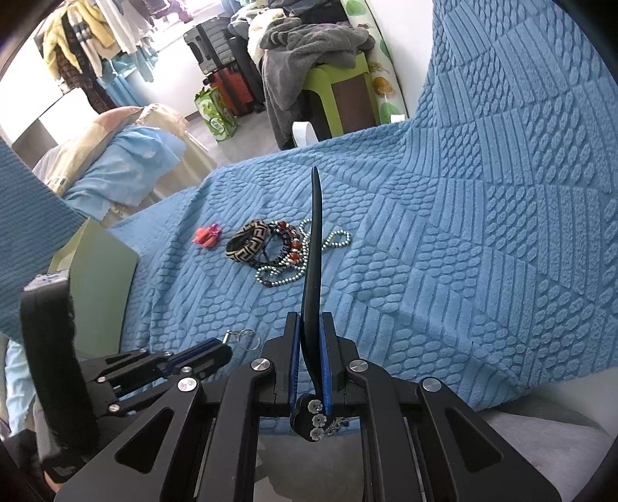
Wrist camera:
need distance the blue pillow seen at [128, 170] to the long black hair stick seen at [315, 247] Answer: 27.6 inches.
If you measured from the camera, how much farther would the blue pillow seen at [128, 170] be than the long black hair stick seen at [315, 247]? Answer: 15.0 inches.
Estimate how far from the lens the spot at pixel [265, 299] is. Answer: 8.6 inches.
Checking: how far is the spot at pixel [487, 229] from my camera right now? Answer: 6.6 inches.
Which is the closer of the two, the spot at pixel [486, 211] or the spot at pixel [442, 157]? Answer: The spot at pixel [486, 211].
Give me the direct distance from the spot at pixel [408, 235] to the spot at pixel [239, 79]. Answer: 65.2 inches.
What distance is there between the spot at pixel [343, 368] and the spot at pixel [442, 157]? Answer: 9.7 inches.
